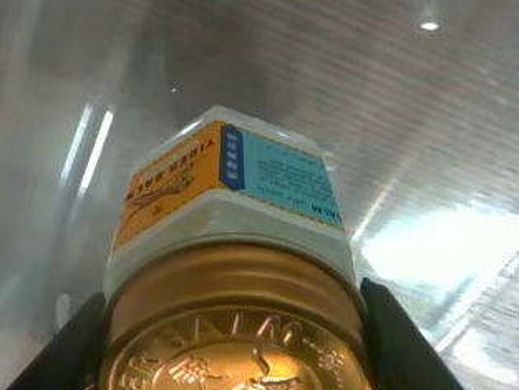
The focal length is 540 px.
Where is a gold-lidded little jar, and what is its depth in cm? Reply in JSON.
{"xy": [237, 347], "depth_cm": 7.3}
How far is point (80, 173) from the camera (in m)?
0.150
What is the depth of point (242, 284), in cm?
7.3
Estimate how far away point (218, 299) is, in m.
0.071
